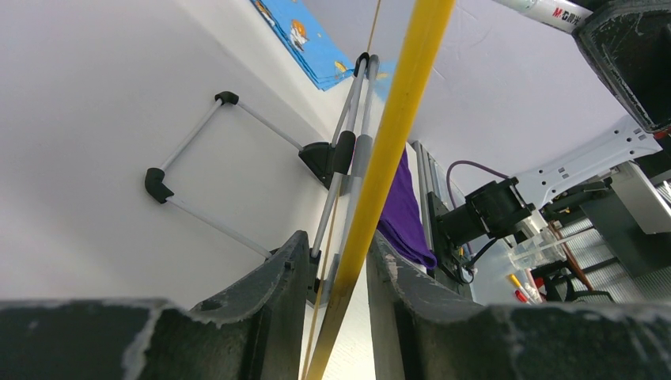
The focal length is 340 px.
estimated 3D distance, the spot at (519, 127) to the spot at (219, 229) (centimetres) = 77.7
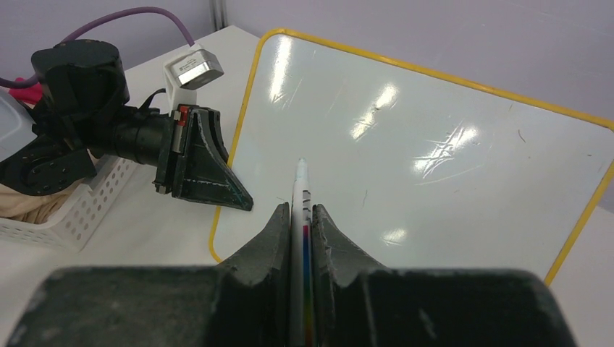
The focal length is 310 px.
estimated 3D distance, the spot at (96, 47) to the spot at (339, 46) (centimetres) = 23.0
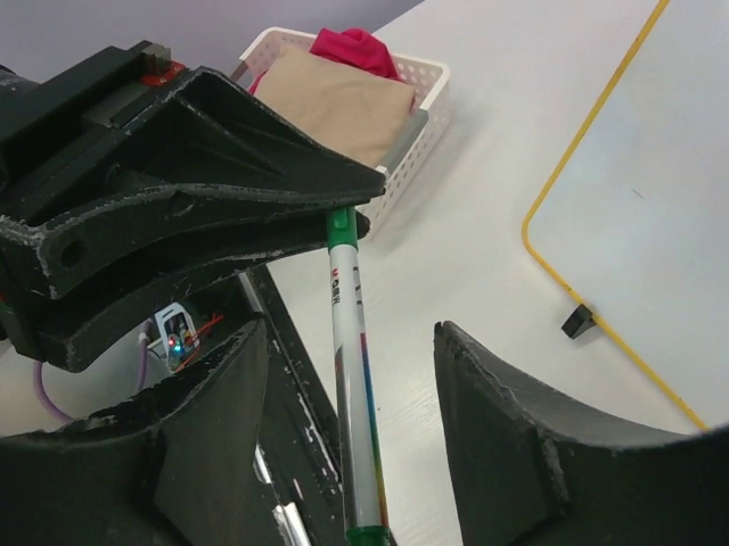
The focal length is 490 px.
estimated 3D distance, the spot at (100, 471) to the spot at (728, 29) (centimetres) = 40.0
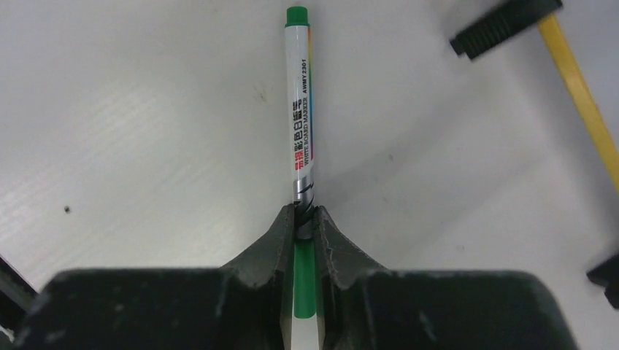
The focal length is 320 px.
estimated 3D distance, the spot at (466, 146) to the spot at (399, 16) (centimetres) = 6.9
